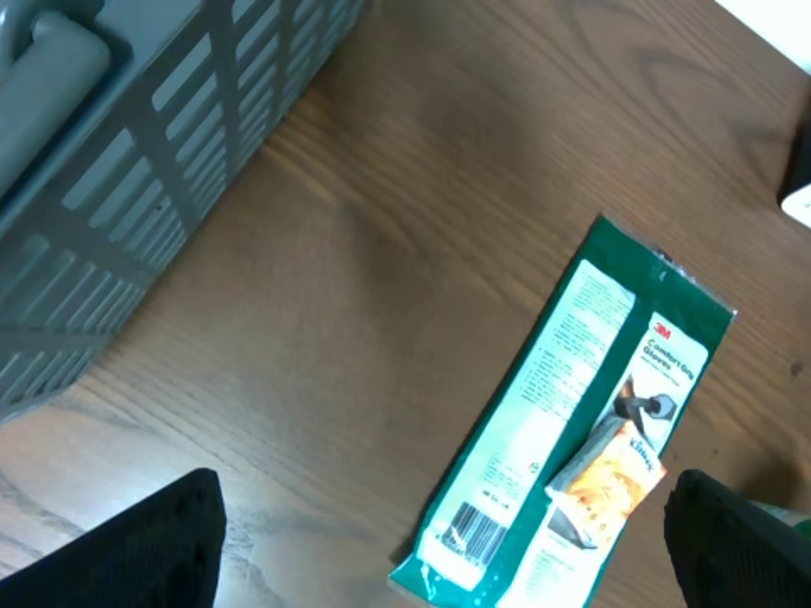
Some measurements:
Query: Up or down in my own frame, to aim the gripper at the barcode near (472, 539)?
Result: Down.
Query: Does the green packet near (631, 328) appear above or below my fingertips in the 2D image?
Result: Above.
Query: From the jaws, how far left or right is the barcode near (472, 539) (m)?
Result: Right 0.016 m.
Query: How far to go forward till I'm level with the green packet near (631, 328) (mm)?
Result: About 295 mm.
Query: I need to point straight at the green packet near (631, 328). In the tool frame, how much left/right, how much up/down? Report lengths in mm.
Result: Right 138 mm, then down 126 mm.
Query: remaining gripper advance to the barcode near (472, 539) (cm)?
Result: About 18.5 cm.
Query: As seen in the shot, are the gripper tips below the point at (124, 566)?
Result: No.
